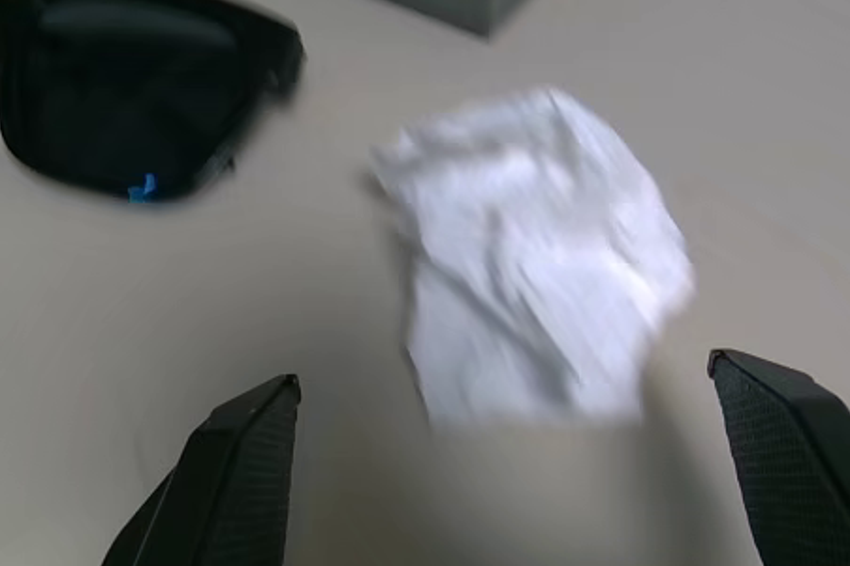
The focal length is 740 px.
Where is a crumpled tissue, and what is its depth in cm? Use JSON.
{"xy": [542, 258], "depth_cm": 15.0}
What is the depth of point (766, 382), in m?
0.107
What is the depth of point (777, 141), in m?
0.190
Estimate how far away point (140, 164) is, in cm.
16.6
